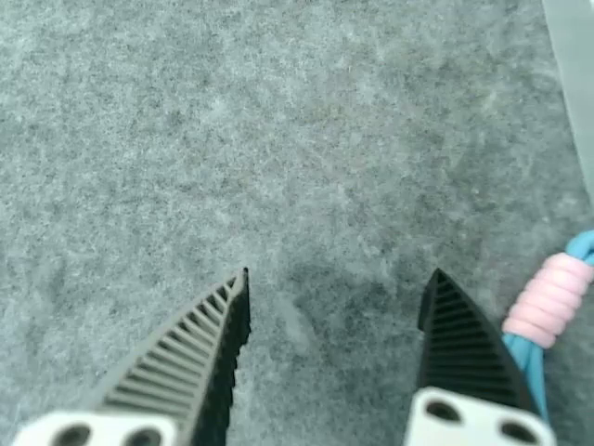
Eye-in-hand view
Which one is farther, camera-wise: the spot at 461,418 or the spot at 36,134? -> spot at 36,134
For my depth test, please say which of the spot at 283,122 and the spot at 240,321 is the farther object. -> spot at 283,122
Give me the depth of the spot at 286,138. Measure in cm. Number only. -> 15.1
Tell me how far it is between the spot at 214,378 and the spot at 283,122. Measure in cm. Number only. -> 9.6
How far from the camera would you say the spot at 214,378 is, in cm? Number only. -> 8.8
